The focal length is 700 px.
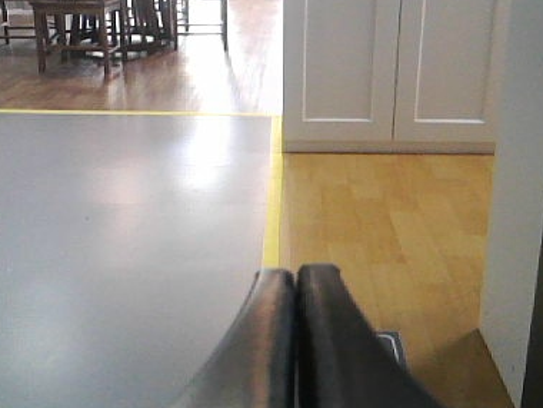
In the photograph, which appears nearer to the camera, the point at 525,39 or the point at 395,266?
the point at 525,39

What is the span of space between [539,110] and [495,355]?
62.8 centimetres

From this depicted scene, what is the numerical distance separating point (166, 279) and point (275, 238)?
393mm

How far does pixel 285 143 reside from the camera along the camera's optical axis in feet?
9.711

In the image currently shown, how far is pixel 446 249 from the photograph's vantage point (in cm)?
215.8

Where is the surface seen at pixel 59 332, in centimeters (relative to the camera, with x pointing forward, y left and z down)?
(180.5, 52.3, 31.4)

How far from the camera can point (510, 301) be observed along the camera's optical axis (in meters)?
1.514

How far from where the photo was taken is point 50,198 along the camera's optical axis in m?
2.561

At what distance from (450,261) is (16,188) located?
1590 millimetres

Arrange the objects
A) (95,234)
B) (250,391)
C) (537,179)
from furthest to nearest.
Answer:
1. (95,234)
2. (537,179)
3. (250,391)

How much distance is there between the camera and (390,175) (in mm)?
2711

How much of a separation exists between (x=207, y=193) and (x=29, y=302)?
812mm

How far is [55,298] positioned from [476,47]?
1.839 meters

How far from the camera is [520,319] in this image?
4.771 feet

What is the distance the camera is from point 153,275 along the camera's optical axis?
80.74 inches

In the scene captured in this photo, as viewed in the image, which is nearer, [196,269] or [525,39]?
[525,39]

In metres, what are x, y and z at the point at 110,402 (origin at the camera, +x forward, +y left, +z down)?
(1.567, 0.341, 0.419)

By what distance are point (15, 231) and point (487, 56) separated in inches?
73.94

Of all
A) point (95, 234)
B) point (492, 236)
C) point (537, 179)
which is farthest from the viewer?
point (95, 234)

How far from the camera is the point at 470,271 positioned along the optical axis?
6.678 feet

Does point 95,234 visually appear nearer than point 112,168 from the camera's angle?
Yes

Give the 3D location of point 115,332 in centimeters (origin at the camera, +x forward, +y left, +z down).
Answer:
(180.1, 38.6, 31.5)

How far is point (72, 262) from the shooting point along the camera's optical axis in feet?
6.957
